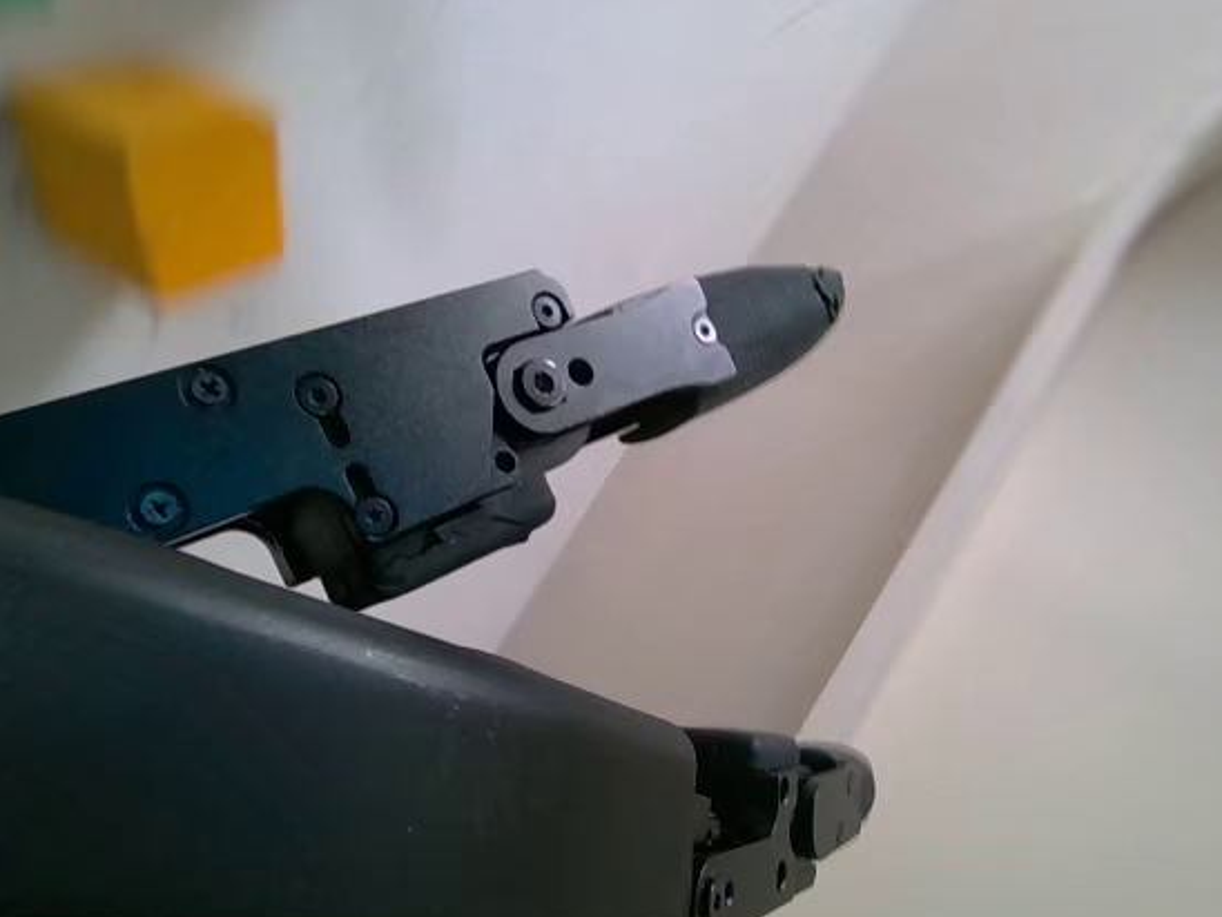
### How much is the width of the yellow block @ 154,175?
approx. 7.0 centimeters

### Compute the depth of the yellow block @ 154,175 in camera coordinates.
approx. 22.4 centimeters

